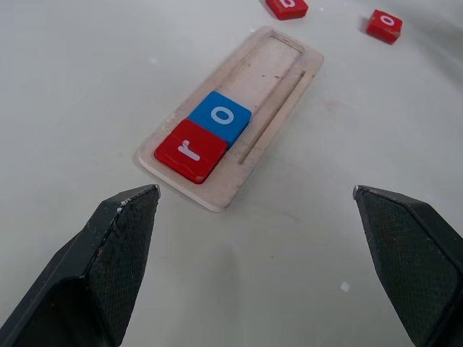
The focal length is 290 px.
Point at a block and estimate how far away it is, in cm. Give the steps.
Location: (192, 151)
Edges: (167, 135), (215, 165)
Apparent size = √((215 - 167)² + (165 - 135)²) = 57 px
True size ≈ 3.2 cm
Distance from the camera = focal length · true size / apparent size = 290 · 3.2 / 57 = 16.3 cm
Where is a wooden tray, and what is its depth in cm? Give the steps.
Location: (268, 74)
Edges: (198, 88), (272, 137)
Apparent size = √((272 - 198)² + (137 - 88)²) = 89 px
True size ≈ 6.2 cm
Distance from the camera = focal length · true size / apparent size = 290 · 6.2 / 89 = 20.2 cm
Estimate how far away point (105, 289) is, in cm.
6.3
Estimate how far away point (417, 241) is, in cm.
6.9
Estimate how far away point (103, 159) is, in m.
0.154
